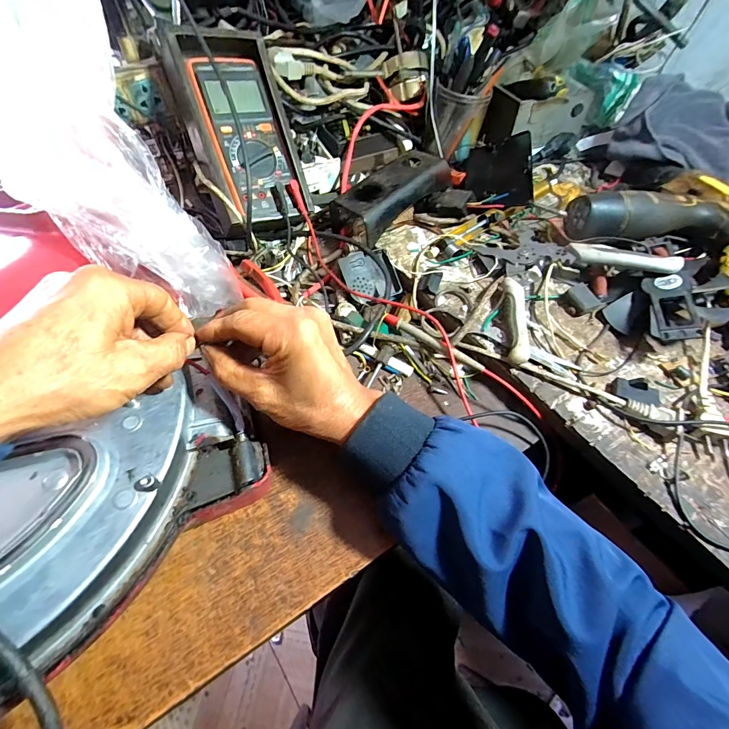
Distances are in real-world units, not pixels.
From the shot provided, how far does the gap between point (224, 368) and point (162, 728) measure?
1.020m

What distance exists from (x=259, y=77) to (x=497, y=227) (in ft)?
1.092

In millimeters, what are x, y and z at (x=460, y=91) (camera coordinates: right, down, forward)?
(133, -379, 520)

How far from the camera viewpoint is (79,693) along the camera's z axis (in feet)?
0.776

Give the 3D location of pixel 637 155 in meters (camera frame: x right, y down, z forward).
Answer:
(0.341, -0.261, 0.468)

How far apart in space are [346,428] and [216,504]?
0.106 meters

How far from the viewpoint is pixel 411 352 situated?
0.392 metres

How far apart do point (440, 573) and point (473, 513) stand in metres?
0.053

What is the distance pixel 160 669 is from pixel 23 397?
19.9 cm

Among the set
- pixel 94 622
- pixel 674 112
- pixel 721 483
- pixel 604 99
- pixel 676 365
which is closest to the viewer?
pixel 94 622

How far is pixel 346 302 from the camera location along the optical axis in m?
0.403

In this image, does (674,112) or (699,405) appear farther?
(674,112)

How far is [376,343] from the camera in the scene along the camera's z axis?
1.244ft

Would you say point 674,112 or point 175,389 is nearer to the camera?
point 175,389

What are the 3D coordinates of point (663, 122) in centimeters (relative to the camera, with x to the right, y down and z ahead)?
(38.1, -30.9, 47.7)

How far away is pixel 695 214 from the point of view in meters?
0.384

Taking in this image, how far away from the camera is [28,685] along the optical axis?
0.184 meters

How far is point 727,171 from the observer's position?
1.457 ft

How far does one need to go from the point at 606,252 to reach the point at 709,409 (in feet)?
0.542

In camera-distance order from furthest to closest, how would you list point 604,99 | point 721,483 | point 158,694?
point 604,99 → point 721,483 → point 158,694

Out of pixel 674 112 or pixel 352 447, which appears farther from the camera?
pixel 674 112

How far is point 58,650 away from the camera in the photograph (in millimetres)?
205

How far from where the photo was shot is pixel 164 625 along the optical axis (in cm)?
25.7
